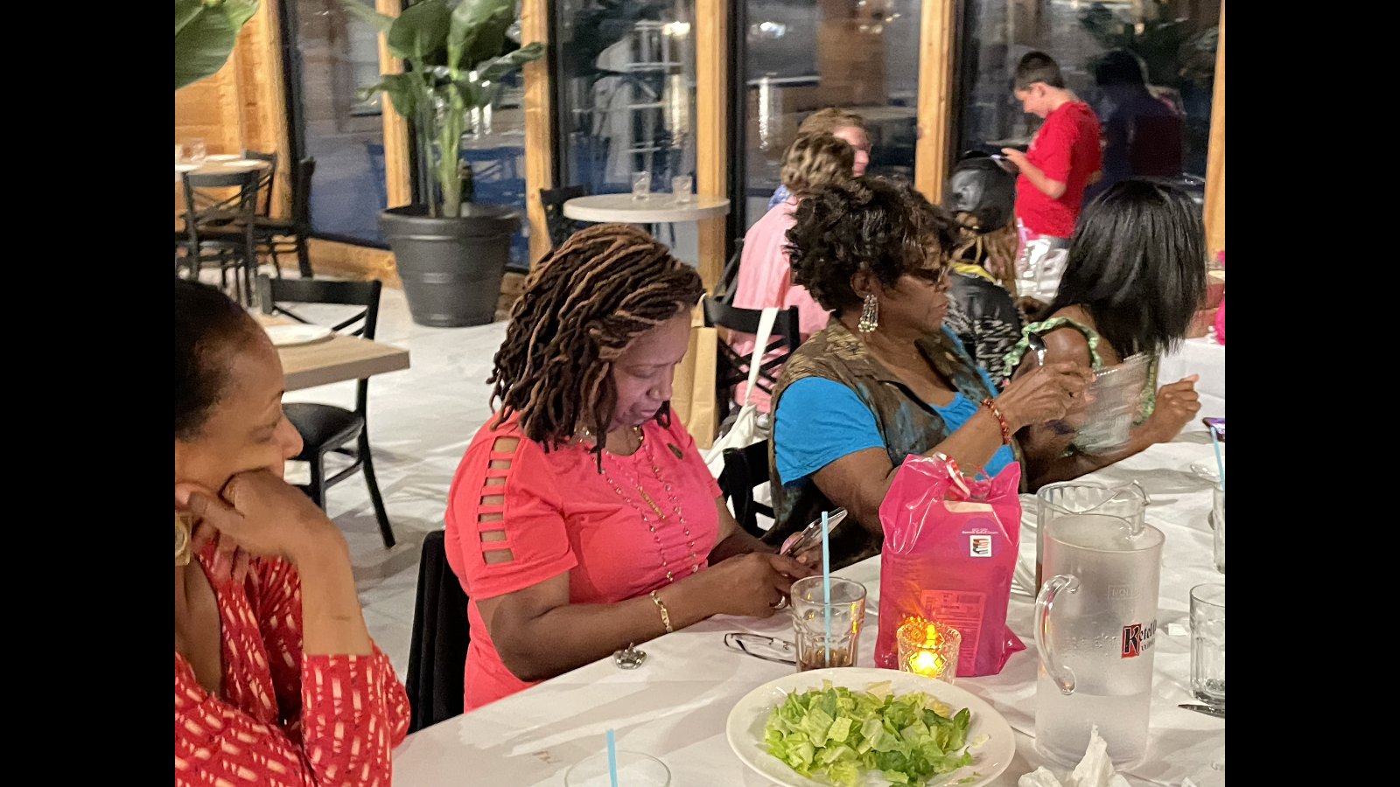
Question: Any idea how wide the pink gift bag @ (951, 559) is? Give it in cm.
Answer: roughly 14.2 cm

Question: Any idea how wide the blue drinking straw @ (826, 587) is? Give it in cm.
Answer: roughly 0.6 cm

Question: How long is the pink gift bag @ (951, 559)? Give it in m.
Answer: roughly 0.229 m

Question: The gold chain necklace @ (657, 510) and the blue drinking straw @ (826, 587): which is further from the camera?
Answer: the gold chain necklace

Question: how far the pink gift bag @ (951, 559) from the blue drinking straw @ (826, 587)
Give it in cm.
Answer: roughly 14.9 cm

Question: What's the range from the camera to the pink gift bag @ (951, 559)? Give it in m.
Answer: roughly 1.858 m

